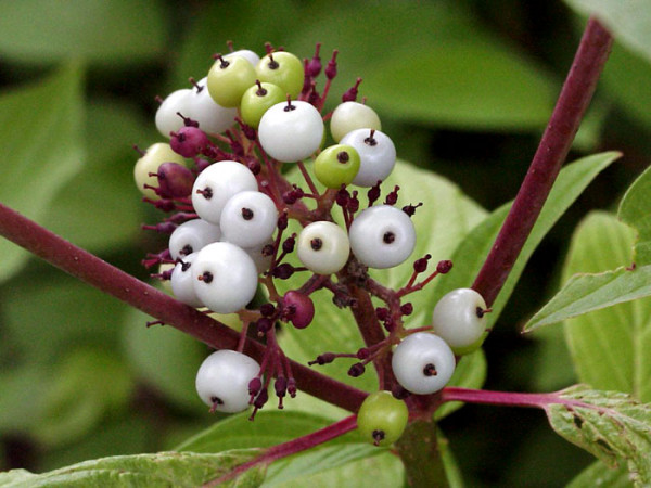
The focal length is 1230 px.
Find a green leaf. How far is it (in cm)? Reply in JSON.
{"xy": [539, 230], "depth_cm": 15.9}
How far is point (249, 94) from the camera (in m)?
0.138
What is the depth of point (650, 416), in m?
0.137
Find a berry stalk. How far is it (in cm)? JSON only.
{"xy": [546, 158], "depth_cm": 13.2}
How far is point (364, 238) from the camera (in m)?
0.134
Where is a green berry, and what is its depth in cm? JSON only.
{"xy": [382, 418], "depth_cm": 13.8}
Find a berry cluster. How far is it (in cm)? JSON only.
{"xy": [258, 217], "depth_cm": 13.2}
